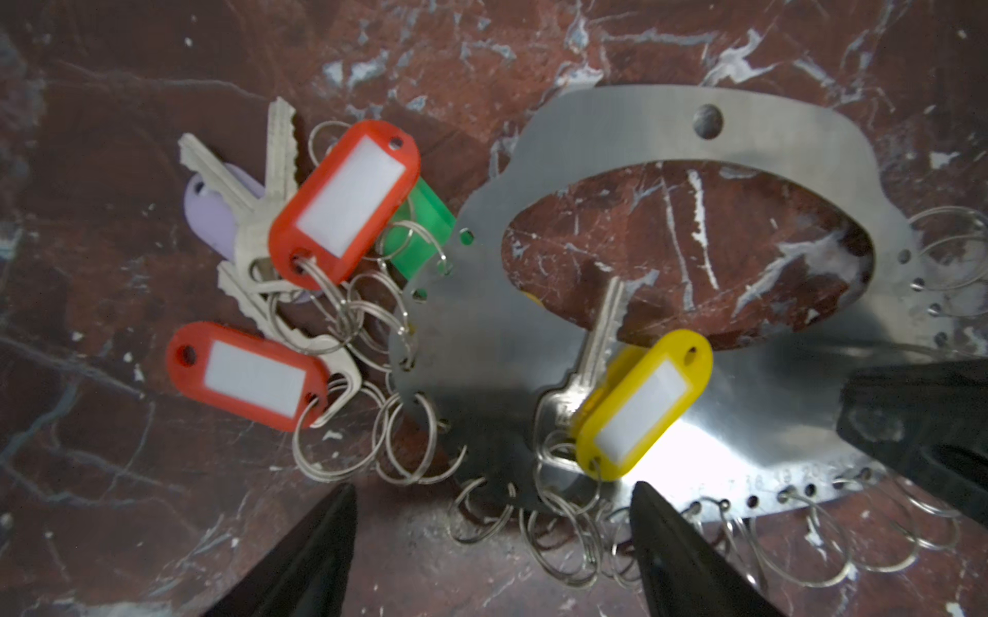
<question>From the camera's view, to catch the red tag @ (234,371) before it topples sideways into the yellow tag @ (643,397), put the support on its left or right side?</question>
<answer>right</answer>
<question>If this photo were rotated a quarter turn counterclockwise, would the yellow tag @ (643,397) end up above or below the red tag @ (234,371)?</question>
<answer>above</answer>
